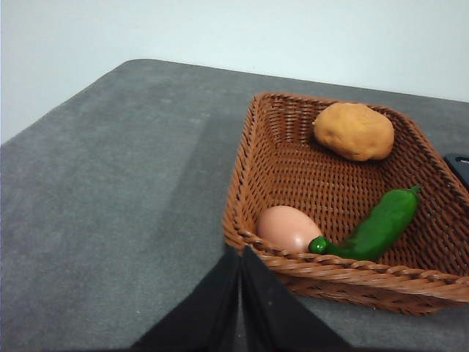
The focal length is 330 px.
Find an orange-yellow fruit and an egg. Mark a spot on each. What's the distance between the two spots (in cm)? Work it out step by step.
Orange-yellow fruit: at (353, 131), depth ≈ 36.7 cm
Egg: at (287, 228), depth ≈ 24.1 cm
Difference in the image plane ≈ 12.6 cm
Depth difference = 36.7 − 24.1 = 12.6 cm
Straight-line distance = √(difference in the image plane² + depth difference²) = √(12.6² + 12.6²) = 17.8 cm
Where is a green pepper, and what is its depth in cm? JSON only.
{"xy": [377, 226], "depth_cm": 26.6}
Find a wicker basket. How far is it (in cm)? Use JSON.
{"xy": [271, 154], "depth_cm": 38.7}
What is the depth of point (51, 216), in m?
0.29
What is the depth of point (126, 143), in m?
0.41
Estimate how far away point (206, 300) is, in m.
0.08
